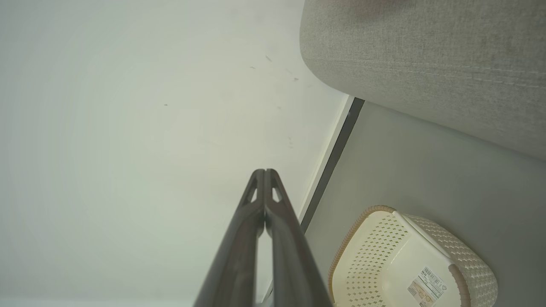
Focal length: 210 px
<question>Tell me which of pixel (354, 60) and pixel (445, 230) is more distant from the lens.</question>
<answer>Pixel (445, 230).</answer>
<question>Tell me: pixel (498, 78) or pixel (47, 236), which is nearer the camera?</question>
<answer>Pixel (498, 78).</answer>
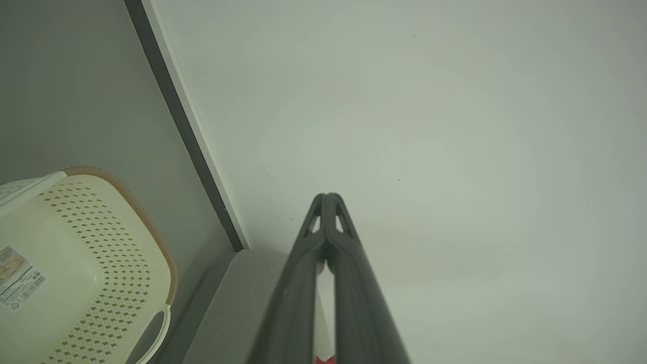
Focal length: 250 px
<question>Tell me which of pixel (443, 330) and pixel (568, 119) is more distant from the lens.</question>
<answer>Pixel (443, 330).</answer>
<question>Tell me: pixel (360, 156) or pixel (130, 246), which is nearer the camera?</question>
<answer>Pixel (130, 246).</answer>
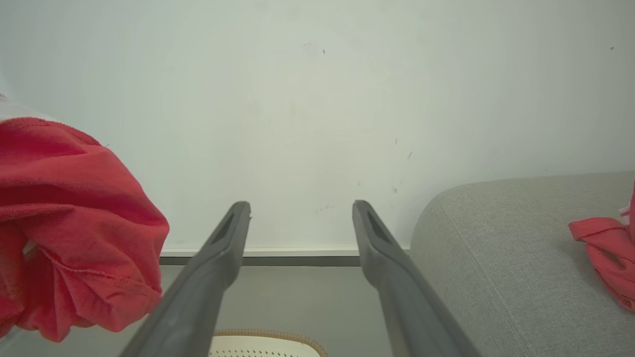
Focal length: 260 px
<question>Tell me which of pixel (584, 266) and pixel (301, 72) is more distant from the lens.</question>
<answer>Pixel (301, 72).</answer>
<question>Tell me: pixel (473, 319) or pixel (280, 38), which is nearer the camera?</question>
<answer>Pixel (473, 319).</answer>
